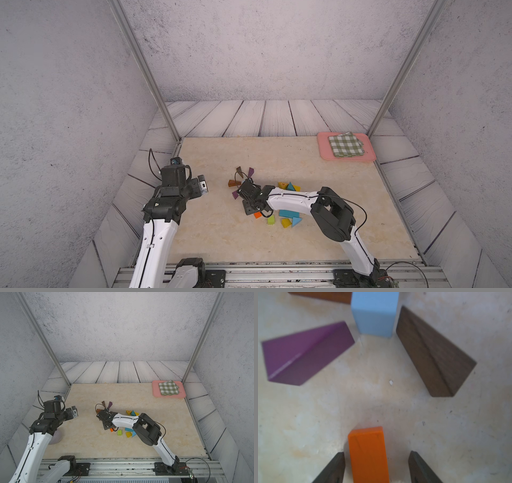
Judging by eye, the dark brown wedge at (x=433, y=355) is 7.2 cm from the camera.
The vector from the purple wedge at (x=306, y=355) to the dark brown wedge at (x=433, y=355) has a length of 8.7 cm.
The distance between the lens and the spot at pixel (x=482, y=449) is 9.8 cm.
The direct distance between the light-blue cube at (x=375, y=315) and the spot at pixel (x=463, y=322) works out to 8.2 cm.
The photo places the light-blue cube at (x=375, y=315) at a depth of 7.5 cm.
Comparing the spot at pixel (x=290, y=317) with the purple wedge at (x=306, y=355), the nearer to the camera is the purple wedge at (x=306, y=355).
